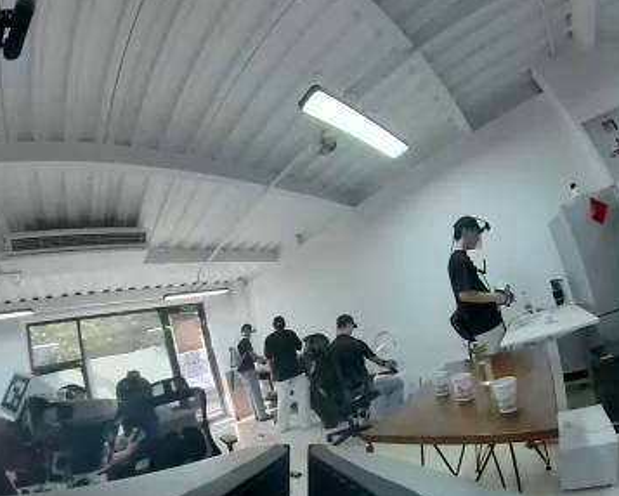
| depth order pixel (172, 370) vs pixel (354, 432) - farther | pixel (172, 370) |
| straight-line distance pixel (132, 278) to pixel (172, 370) | 195 centimetres |
| closer to camera (pixel (273, 278) vs pixel (132, 278)) | pixel (132, 278) |
| pixel (456, 189) distance from lens | 270 centimetres |
| pixel (314, 217) range from camera | 409 centimetres |
| pixel (179, 271) z distance from camera | 434 centimetres |
